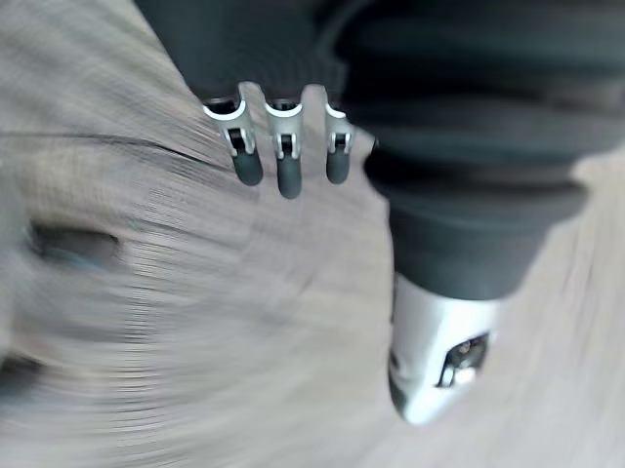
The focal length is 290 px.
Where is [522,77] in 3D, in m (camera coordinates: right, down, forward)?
(0.043, -0.035, 0.063)

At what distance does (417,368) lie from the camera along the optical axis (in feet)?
0.478

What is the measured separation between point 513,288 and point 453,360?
0.142 feet

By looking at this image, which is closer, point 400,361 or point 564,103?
point 564,103

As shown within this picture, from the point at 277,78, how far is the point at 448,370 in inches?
5.67

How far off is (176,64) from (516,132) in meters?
0.089

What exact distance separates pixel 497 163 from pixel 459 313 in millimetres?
65

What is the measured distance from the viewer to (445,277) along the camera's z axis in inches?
4.77

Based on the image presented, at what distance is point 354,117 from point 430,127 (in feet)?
0.059

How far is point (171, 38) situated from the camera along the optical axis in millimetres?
81

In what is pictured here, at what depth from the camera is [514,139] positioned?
0.067 m

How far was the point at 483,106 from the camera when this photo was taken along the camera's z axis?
70 millimetres

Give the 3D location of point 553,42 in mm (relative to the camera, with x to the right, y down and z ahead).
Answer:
(47, -40, 59)

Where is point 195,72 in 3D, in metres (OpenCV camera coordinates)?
(-0.032, -0.044, 0.076)

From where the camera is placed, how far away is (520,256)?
4.47 inches

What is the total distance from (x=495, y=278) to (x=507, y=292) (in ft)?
0.037

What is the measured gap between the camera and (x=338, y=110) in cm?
7.5

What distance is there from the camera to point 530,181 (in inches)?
3.62

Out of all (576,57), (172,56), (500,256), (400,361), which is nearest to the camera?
(576,57)

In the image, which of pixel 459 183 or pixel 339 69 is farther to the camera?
pixel 459 183

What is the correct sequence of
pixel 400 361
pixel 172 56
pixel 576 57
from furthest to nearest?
1. pixel 400 361
2. pixel 172 56
3. pixel 576 57

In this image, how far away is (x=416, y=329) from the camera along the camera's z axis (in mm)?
137
